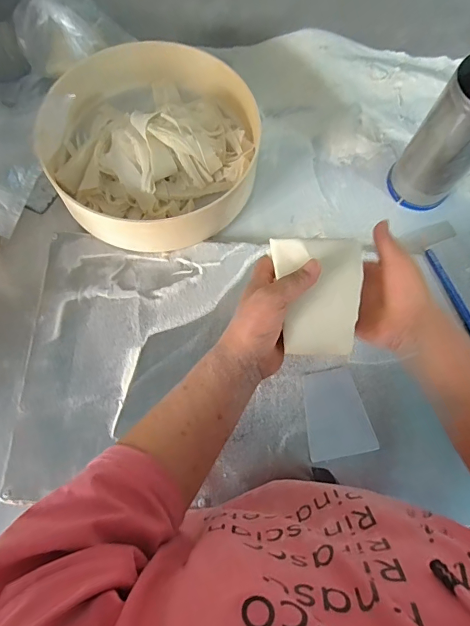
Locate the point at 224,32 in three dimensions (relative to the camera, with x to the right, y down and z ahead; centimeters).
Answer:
(-1.6, -43.8, 64.5)

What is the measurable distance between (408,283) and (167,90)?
19.16 inches

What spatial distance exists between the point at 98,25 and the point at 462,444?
74.2 cm

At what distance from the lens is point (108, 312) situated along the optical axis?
548 mm

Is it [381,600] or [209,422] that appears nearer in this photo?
[381,600]

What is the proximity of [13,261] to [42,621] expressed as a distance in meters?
0.49

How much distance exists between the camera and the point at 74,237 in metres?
0.57

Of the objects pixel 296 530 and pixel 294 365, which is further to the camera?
pixel 294 365

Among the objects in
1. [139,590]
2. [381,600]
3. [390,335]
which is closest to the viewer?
[381,600]

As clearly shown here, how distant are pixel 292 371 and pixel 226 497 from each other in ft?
0.56

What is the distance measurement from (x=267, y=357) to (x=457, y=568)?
0.20 meters

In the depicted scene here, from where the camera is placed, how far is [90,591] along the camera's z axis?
227 millimetres

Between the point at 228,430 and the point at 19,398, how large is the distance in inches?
12.24

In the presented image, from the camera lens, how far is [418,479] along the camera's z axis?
0.50 metres

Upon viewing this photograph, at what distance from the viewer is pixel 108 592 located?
232mm

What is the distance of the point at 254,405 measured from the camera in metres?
0.52

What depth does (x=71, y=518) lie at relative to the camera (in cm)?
26.7

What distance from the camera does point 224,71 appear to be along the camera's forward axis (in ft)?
1.95

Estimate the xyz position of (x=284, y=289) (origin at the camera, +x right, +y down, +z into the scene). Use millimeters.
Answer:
(42, -20, 353)

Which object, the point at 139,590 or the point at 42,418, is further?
the point at 42,418

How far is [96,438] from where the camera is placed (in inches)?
19.98

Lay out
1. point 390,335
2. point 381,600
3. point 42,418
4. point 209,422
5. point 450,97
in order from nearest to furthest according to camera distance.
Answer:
point 381,600 → point 209,422 → point 390,335 → point 450,97 → point 42,418

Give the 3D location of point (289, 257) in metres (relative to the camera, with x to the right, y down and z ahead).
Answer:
(0.051, -0.052, 0.386)
